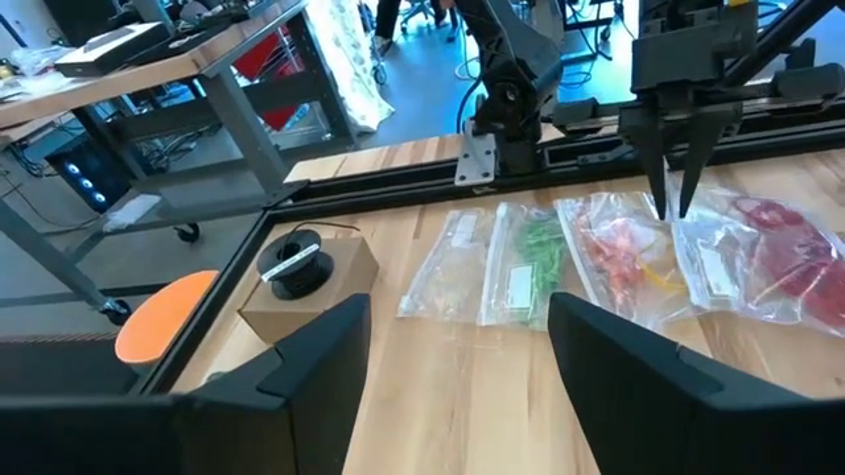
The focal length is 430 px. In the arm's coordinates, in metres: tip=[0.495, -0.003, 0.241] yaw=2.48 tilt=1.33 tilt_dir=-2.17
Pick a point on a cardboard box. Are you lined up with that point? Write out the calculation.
Cardboard box: at (346, 275)
Going straight down, the gripper lands: below the picture
Gap right in the picture ≈ -0.136 m
Gap up in the picture ≈ 0.251 m
Picture right, in the arm's axes = (cos(yaw), sin(yaw)) = (cos(2.48), sin(2.48)) = (-0.789, 0.614)
Picture up, in the arm's axes = (-sin(yaw), cos(yaw)) = (-0.614, -0.789)
Move = gap right * picture right + gap up * picture up = -0.136 * (-0.789, 0.614) + 0.251 * (-0.614, -0.789) = (-0.047, -0.282) m
New position = tip + move = (0.495, -0.003) + (-0.047, -0.282) = (0.448, -0.285) m
Distance to move = sqrt((-0.047)^2 + (-0.282)^2) = 0.286 m
Lined up (within 0.02 m)? 0.286 >= 0.02, so no
